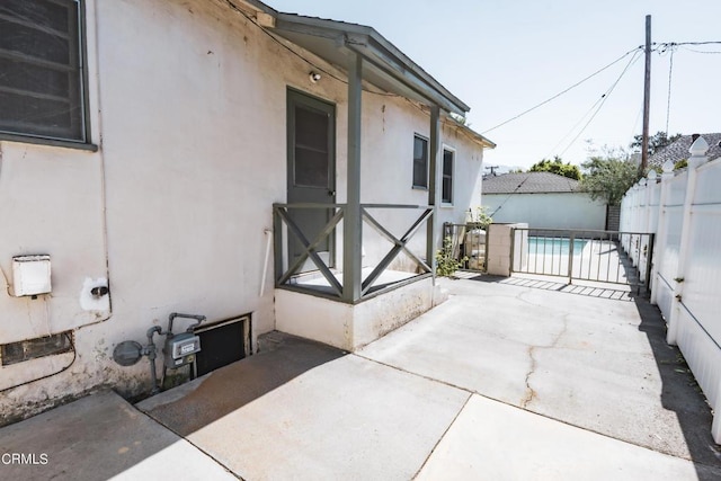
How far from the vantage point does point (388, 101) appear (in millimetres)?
6273

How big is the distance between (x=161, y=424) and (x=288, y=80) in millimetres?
3654

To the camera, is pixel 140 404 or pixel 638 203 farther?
pixel 638 203

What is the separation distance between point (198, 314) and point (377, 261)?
3.32 meters

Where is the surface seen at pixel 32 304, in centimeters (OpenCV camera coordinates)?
(-221, 43, 235)

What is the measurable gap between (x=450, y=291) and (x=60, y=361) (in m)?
5.46

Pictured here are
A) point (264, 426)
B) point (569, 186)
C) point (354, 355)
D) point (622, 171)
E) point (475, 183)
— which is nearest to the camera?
point (264, 426)

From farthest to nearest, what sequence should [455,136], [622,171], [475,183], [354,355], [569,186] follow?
[569,186] > [622,171] > [475,183] > [455,136] > [354,355]

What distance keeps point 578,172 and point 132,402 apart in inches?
1558

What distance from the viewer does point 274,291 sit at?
4152 millimetres

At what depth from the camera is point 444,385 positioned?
2.96m

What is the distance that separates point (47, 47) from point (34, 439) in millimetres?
2543

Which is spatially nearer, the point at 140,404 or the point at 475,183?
the point at 140,404

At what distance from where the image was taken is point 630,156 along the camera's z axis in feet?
65.7

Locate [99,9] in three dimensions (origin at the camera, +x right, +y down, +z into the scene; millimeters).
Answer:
(-1901, -1683, 2543)

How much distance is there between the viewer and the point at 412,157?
23.6 feet

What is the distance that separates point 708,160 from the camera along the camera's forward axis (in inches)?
137

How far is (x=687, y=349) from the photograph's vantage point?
3.42 m

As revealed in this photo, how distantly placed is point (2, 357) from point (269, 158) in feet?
9.00

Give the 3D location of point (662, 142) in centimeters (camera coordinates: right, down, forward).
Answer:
(3070, -995, 3541)

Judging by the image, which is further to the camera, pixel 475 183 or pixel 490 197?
pixel 490 197

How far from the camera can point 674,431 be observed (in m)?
2.37

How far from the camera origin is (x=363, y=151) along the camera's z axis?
18.9ft
